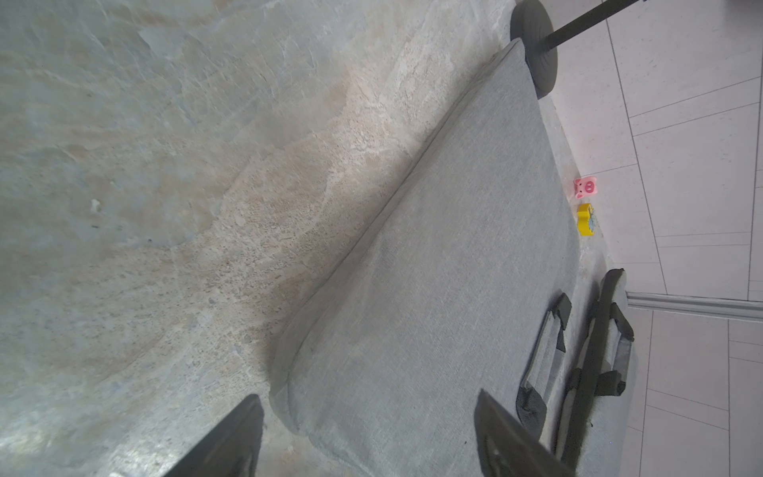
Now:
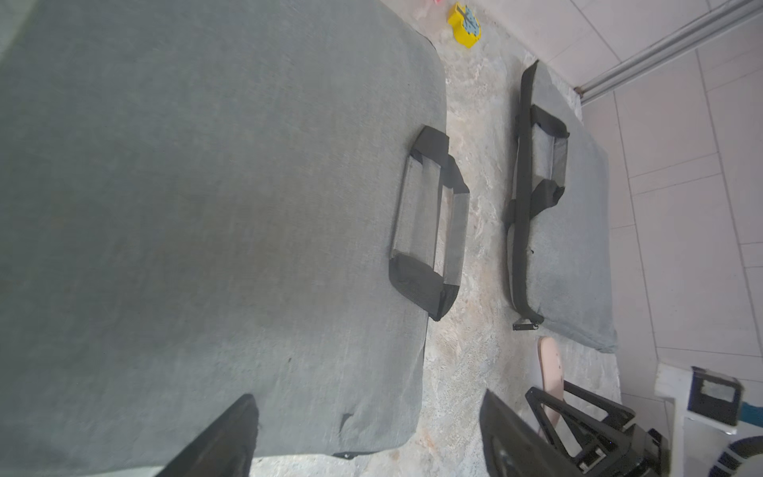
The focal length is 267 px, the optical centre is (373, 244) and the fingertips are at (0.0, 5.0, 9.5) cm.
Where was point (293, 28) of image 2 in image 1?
[531, 200]
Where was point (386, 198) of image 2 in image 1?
[534, 338]
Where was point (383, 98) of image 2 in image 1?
[551, 263]
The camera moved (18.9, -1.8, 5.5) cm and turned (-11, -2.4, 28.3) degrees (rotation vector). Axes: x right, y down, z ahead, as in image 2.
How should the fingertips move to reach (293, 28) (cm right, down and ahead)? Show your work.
Same point in image 1: (531, 200)
Lens distortion: small
With the camera's turn undone = (531, 200) rotated by (11, 2.4, -28.3) degrees = (502, 63)
Shift in x = 502 - 293 = 209 px
Pixels from centre = 502 - 373 = 129 px
Depth = (focal length * move right - pixels from centre * move ahead) / shift = (267 * 18.9 - 129 * 5.5) / 209 = (5046.3 - 709.5) / 209 = 4336.8 / 209 = 20.8 cm
Right of the camera ≈ -6.3 cm
Down from the camera ≈ -15.8 cm
Offset = (right, down, depth) - fingertips = (-6.3, -15.8, 20.8) - (0.0, 5.0, 9.5) = (-6.3, -20.8, 11.3) cm
Between the fingers? no
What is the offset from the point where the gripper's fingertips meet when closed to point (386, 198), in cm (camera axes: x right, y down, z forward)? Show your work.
Same point in image 1: (534, 338)
Lens distortion: small
With the camera's turn undone = (534, 338) rotated by (11, 2.4, -28.3) degrees = (559, 198)
Shift in x = 559 - 386 = 173 px
Pixels from centre = 559 - 373 = 186 px
Depth = (focal length * move right - pixels from centre * move ahead) / shift = (267 * 18.9 - 186 * 5.5) / 173 = (5046.3 - 1023) / 173 = 4023.3 / 173 = 23.3 cm
Right of the camera ≈ 1.2 cm
Down from the camera ≈ -3.8 cm
Offset = (right, down, depth) - fingertips = (1.2, -3.8, 23.3) - (0.0, 5.0, 9.5) = (1.2, -8.8, 13.8) cm
Between the fingers? no
